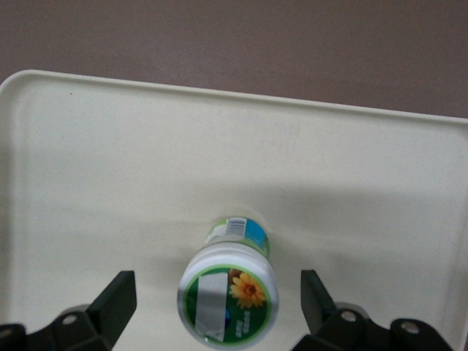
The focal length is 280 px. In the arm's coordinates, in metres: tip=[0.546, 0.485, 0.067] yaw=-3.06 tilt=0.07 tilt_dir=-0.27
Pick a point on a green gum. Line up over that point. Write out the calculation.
Green gum: pixel (228, 300)
Where the gripper would land: (219, 272)
Error right in the picture: about 0.005 m
Error up in the picture: about -0.012 m
Picture right, in the arm's axes = (cos(yaw), sin(yaw)) = (cos(-3.06), sin(-3.06)) = (-0.997, -0.082)
Picture up, in the arm's axes = (-sin(yaw), cos(yaw)) = (0.082, -0.997)
Move = error right * picture right + error up * picture up = 0.005 * (-0.997, -0.082) + (-0.012) * (0.082, -0.997) = (-0.006, 0.012) m
New position = tip + move = (0.546, 0.485) + (-0.006, 0.012) = (0.540, 0.497) m
Length of the move = sqrt((-0.006)^2 + 0.012^2) = 0.013 m
Lined up before the move (within 0.02 m)? 0.013 < 0.02, so yes
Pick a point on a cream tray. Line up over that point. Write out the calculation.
Cream tray: pixel (110, 146)
Where the gripper would land: (219, 272)
Error right in the picture: about -0.099 m
Error up in the picture: about 0.071 m
Picture right, in the arm's axes = (cos(yaw), sin(yaw)) = (cos(-3.06), sin(-3.06)) = (-0.997, -0.082)
Picture up, in the arm's axes = (-sin(yaw), cos(yaw)) = (0.082, -0.997)
Move = error right * picture right + error up * picture up = -0.099 * (-0.997, -0.082) + 0.071 * (0.082, -0.997) = (0.105, -0.063) m
New position = tip + move = (0.546, 0.485) + (0.105, -0.063) = (0.651, 0.422) m
Length of the move = sqrt(0.105^2 + (-0.063)^2) = 0.122 m
Lined up before the move (within 0.02 m)? 0.122 >= 0.02, so no
